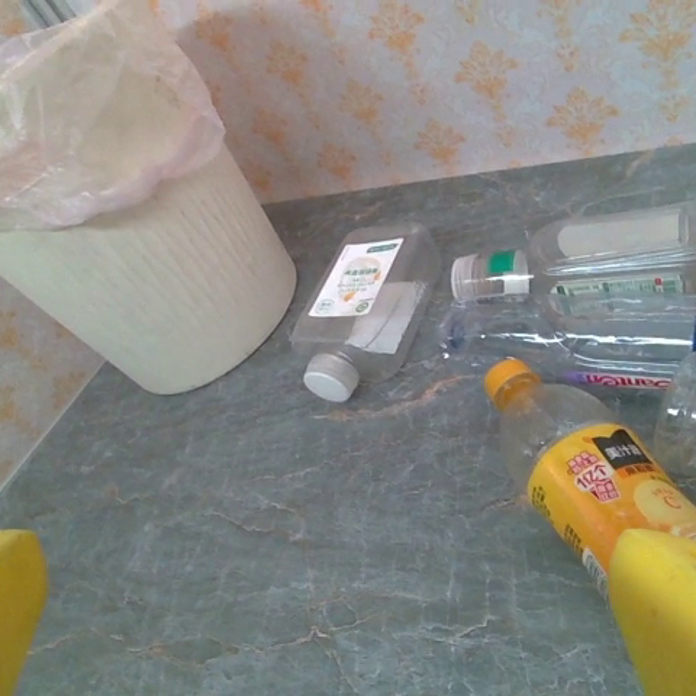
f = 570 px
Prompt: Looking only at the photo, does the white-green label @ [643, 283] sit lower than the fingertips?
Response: No.

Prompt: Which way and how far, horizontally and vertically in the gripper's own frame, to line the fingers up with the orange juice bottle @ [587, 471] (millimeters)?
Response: 123 millimeters to the right, 97 millimeters down.

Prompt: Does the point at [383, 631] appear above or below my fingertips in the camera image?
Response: Below.

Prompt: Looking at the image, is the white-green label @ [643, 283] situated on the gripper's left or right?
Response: Right.

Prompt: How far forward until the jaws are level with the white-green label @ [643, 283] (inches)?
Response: ~10.0 inches.

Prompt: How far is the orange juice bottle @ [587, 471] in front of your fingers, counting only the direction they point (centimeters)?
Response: ~14.2 centimeters.

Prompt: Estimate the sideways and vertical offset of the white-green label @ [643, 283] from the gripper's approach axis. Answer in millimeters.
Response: 193 millimeters to the right, 44 millimeters down.

